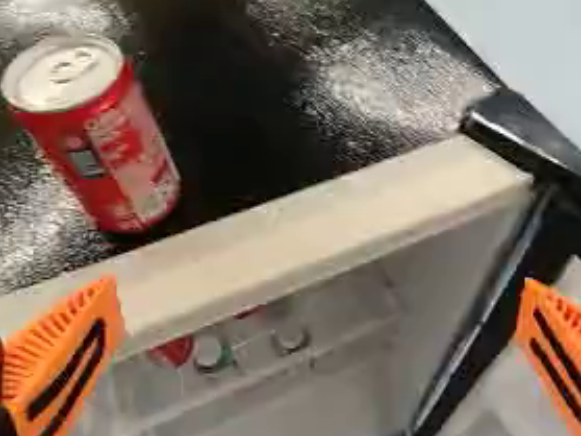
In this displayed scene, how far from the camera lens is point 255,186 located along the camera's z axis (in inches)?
12.66

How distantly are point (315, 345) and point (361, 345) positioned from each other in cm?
14.9

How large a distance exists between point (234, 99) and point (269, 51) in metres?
0.059

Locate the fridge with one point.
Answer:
(180, 259)

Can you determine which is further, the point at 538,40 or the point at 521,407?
the point at 538,40

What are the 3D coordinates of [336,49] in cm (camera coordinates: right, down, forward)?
(3.7, -13.6, 39.1)

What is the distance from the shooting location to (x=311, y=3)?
0.429 metres

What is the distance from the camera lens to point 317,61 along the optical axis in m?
0.384

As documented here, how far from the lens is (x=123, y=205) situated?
0.288 meters

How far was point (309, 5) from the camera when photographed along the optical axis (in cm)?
42.7

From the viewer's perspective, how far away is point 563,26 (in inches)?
63.13

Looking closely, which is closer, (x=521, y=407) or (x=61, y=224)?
(x=61, y=224)

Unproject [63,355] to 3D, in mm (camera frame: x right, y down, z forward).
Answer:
(-63, 38, 146)

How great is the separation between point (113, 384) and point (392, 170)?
0.484m

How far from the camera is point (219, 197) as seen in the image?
321mm

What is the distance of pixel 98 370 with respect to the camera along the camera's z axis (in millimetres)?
170

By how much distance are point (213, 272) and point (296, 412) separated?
0.638 m

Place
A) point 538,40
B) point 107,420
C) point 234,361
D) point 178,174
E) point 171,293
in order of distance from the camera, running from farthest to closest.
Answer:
point 538,40, point 234,361, point 107,420, point 178,174, point 171,293
